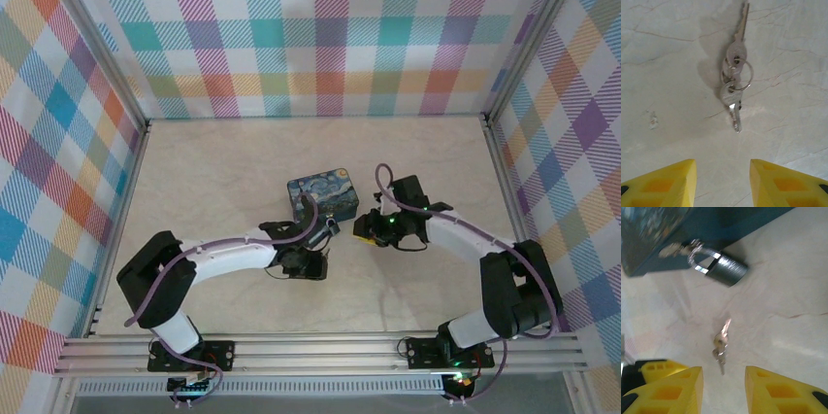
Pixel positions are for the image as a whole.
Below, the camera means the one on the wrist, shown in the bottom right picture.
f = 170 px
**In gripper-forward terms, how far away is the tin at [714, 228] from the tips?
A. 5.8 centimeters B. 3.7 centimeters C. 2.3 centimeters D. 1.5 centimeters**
A.

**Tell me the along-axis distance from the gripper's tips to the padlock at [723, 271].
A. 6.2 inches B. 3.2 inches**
B.

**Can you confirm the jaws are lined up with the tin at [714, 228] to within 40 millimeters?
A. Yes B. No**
B.

